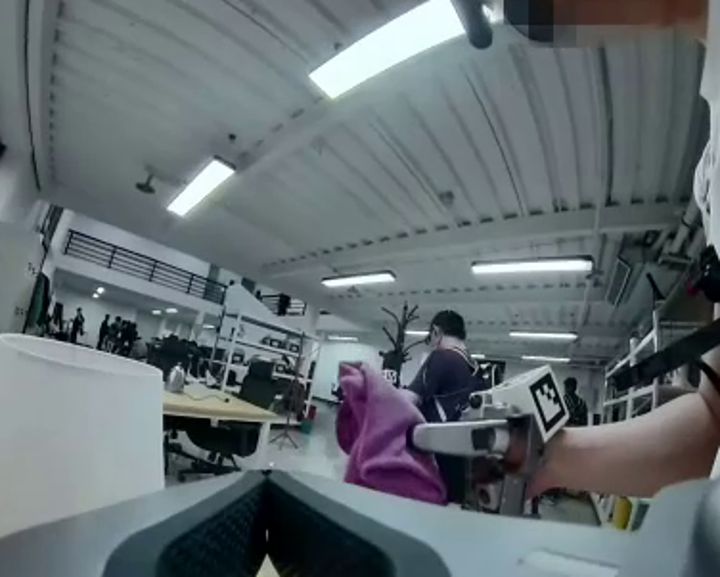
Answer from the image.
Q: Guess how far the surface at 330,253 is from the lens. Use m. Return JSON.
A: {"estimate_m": 4.187}
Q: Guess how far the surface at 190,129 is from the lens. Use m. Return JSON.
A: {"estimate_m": 2.028}
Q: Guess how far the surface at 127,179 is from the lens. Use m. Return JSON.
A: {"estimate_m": 2.585}
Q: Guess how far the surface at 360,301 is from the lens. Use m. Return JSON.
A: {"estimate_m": 5.327}
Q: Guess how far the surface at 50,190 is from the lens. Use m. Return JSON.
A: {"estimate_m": 2.305}
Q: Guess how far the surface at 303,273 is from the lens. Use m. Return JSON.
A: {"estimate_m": 4.569}
